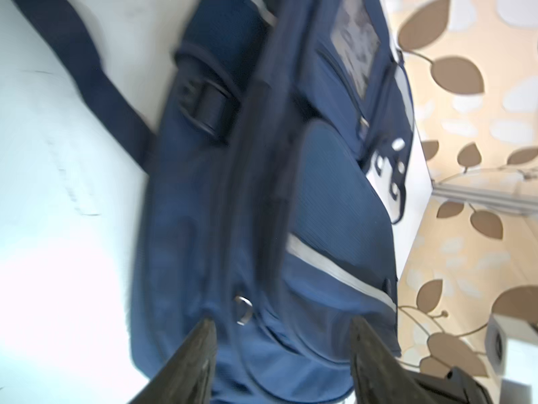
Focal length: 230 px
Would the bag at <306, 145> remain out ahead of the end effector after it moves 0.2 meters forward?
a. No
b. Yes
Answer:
a
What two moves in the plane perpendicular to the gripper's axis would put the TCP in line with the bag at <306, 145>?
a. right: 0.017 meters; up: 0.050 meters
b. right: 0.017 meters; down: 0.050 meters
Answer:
a
